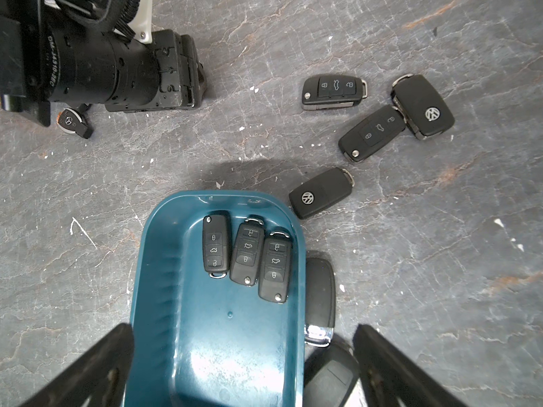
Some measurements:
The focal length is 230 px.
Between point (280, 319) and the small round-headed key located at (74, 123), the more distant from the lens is the small round-headed key located at (74, 123).
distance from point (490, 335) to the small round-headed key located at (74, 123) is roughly 561 millimeters
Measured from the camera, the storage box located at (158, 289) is 241 millimeters away.
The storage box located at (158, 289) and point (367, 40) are 362 millimeters apart.
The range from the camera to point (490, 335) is 226 millimeters.
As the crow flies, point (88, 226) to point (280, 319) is 302 millimeters.
